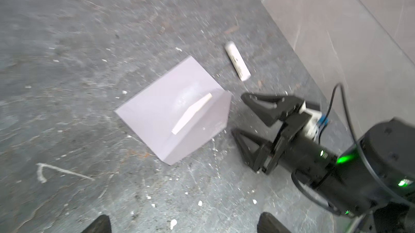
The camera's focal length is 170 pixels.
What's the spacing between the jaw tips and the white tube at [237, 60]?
About 41.8 cm
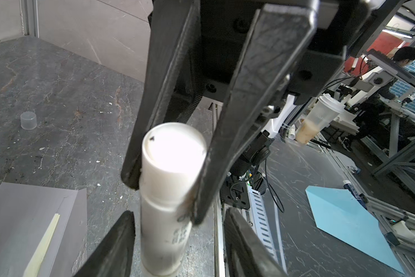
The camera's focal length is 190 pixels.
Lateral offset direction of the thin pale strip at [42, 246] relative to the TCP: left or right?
Left
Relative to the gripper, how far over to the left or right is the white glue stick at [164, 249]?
0.6 cm left
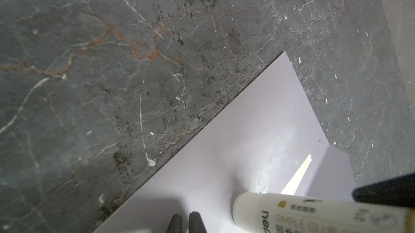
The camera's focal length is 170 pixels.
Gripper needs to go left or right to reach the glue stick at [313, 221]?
Right
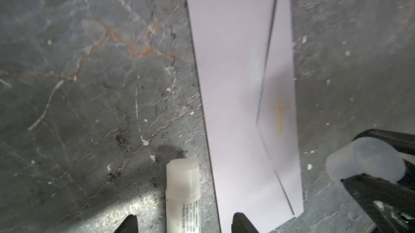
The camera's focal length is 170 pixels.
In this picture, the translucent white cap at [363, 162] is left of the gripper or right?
Right
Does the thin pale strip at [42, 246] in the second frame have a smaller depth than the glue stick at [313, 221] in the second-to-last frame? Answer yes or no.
No
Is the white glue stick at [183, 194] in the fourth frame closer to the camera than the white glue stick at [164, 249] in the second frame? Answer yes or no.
No
